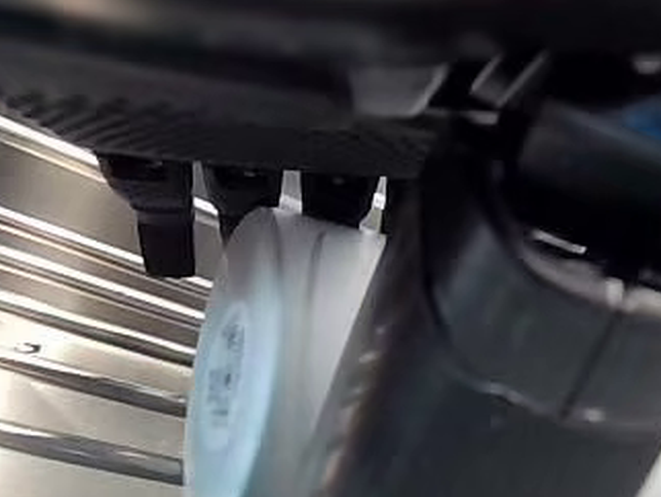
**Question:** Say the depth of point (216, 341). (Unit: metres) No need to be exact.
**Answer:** 0.13 metres.

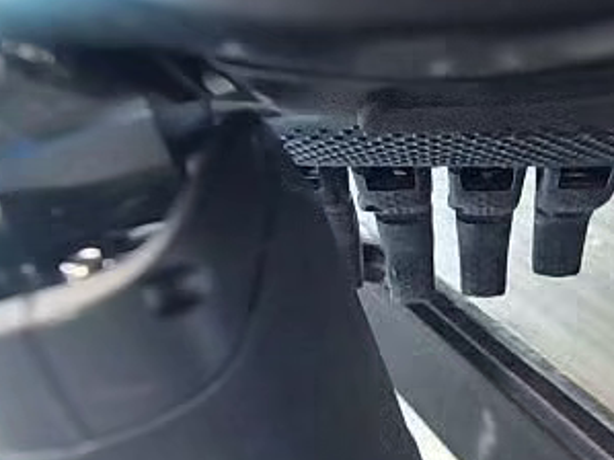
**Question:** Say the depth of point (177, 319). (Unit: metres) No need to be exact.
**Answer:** 0.06 metres.

